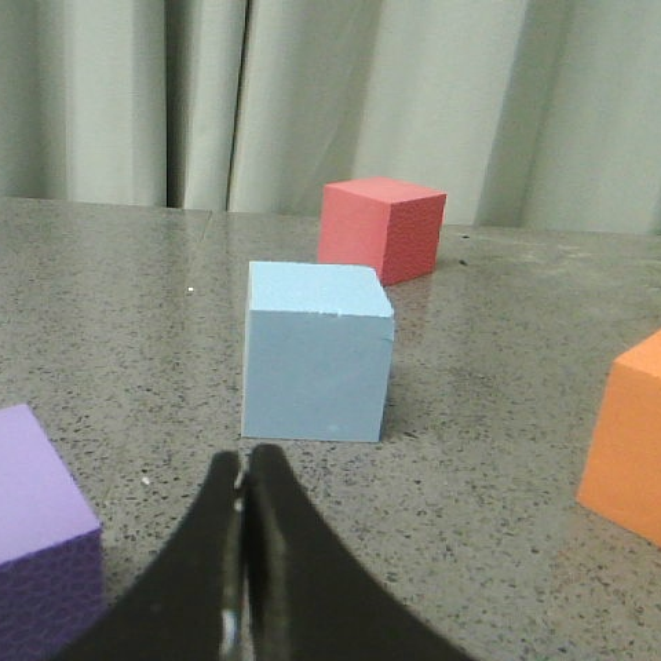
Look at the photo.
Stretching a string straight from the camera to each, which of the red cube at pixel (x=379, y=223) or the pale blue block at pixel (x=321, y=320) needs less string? the pale blue block
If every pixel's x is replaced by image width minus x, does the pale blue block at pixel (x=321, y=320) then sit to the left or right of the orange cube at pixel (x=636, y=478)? right
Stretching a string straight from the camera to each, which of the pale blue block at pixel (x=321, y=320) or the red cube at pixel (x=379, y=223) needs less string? the pale blue block
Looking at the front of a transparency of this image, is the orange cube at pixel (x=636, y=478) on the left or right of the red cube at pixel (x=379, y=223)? right
